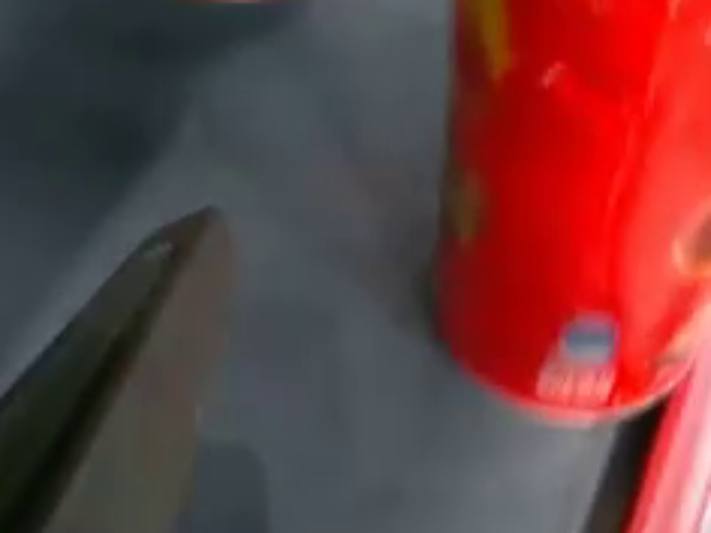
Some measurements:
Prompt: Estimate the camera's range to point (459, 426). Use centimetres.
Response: 21.7

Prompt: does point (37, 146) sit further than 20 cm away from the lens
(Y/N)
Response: Y

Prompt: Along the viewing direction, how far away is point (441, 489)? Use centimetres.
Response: 21.0

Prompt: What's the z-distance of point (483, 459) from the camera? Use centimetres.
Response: 21.2

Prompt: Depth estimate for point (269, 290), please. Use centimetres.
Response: 23.8

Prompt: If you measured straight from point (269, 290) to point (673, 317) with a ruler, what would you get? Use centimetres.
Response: 9.6

